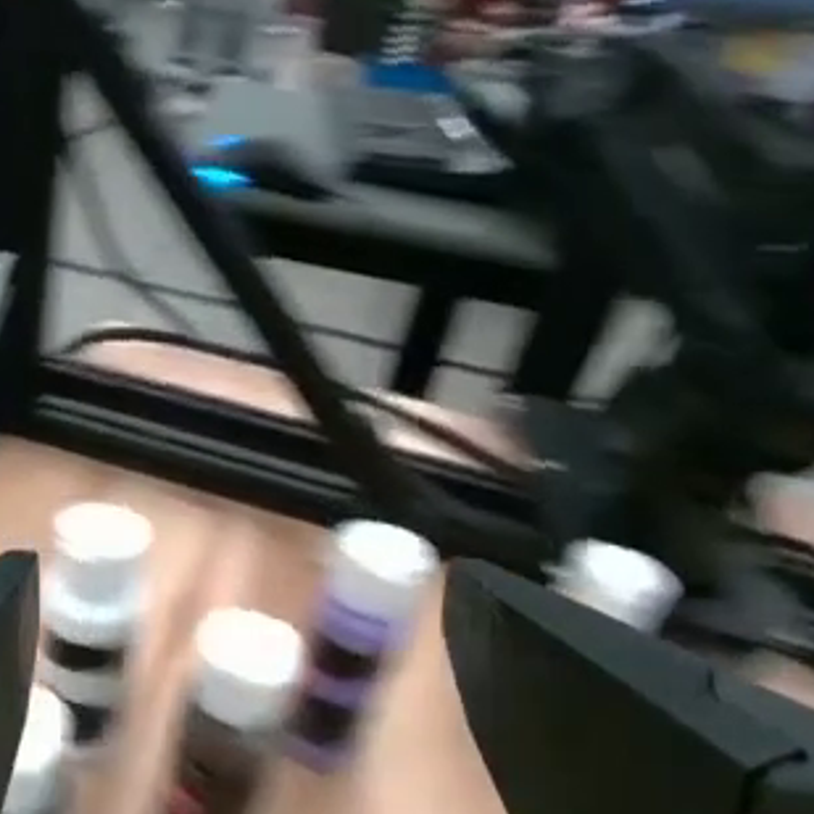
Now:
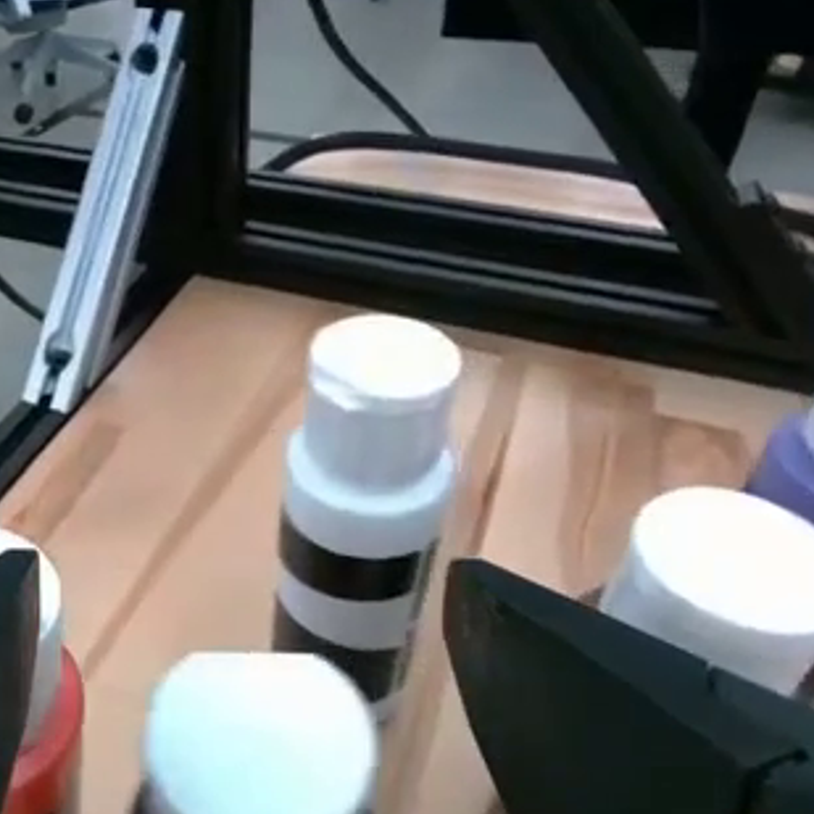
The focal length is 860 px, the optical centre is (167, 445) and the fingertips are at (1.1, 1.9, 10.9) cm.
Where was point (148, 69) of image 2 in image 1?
out of view
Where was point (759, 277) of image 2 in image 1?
[375, 469]
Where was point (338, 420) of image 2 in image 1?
[73, 565]
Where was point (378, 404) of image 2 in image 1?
[96, 559]
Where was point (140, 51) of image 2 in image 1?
out of view
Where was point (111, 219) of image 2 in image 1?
out of view
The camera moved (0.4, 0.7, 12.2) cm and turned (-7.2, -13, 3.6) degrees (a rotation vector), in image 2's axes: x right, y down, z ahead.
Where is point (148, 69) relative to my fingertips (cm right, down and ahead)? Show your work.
In image 1: out of view, so can't triangulate
Depth by eye ≈ 31.8 cm
Right of the camera = (x - centre x) × depth / focal length = (148 - 167) × 31.8 / 860 = -0.7 cm
Down from the camera = (y - centre y) × depth / focal length = (69 - 445) × 31.8 / 860 = -13.9 cm
Offset = (right, down, depth) - fingertips = (-0.7, -13.9, 31.8) - (1.1, 1.9, 10.9) = (-1.8, -15.8, 20.9) cm
Would closing now pinch that exact spot? no
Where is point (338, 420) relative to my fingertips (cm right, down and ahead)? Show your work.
In image 1: (73, 565)
Lens distortion: small
With the camera's turn undone = (73, 565) rotated by (7.2, 13, -3.6) degrees = (273, 455)
Disparity in x = 273 - 338 = -65 px
Pixels from centre = 273 - 167 = 106 px
Depth = (focal length × move right - pixels from centre × move ahead) / disparity = (860 × 0.4 - 106 × 12.2) / (-65) = (344 - 1293.2) / (-65) = -949.2 / (-65) = 14.6 cm
Right of the camera = (x - centre x) × depth / focal length = (338 - 167) × 14.6 / 860 = 2.9 cm
Down from the camera = (y - centre y) × depth / focal length = (420 - 445) × 14.6 / 860 = -0.4 cm
Offset = (right, down, depth) - fingertips = (2.9, -0.4, 14.6) - (1.1, 1.9, 10.9) = (1.8, -2.3, 3.7) cm
Would closing now pinch that exact spot? no
